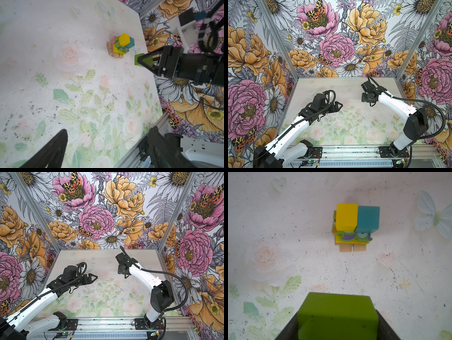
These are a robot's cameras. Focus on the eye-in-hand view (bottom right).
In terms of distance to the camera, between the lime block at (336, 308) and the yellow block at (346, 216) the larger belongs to the yellow block.
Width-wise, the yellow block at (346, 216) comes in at 3.0 cm.
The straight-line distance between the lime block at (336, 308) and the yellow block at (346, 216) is 11.0 cm.
